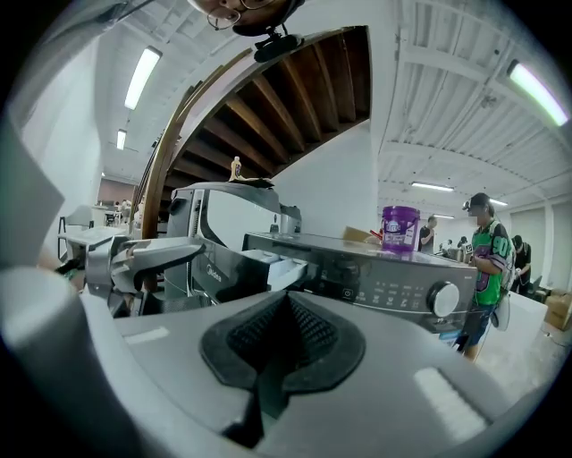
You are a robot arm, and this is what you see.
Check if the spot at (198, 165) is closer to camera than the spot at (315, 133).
yes
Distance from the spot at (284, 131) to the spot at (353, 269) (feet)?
5.2
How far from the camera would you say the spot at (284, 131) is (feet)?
4.4
